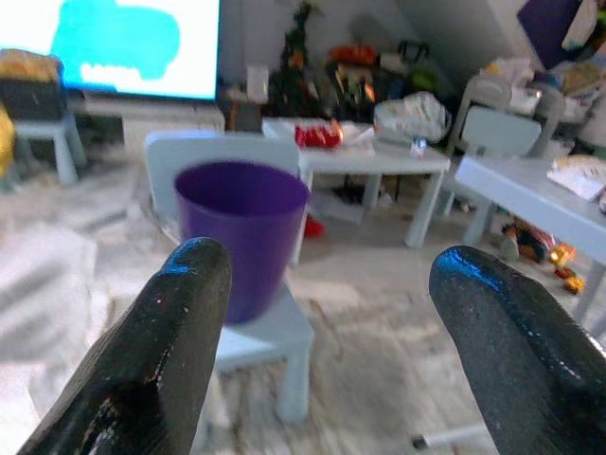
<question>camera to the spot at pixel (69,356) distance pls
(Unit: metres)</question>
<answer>about 1.040 metres</answer>
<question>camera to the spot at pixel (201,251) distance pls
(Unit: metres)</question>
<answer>about 0.089 metres</answer>
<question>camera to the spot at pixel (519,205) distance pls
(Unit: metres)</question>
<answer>about 0.580 metres</answer>
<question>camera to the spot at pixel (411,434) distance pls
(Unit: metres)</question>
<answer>about 0.993 metres</answer>
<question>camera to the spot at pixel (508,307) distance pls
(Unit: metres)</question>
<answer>about 0.071 metres</answer>
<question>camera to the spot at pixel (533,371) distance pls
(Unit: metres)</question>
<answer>about 0.064 metres</answer>
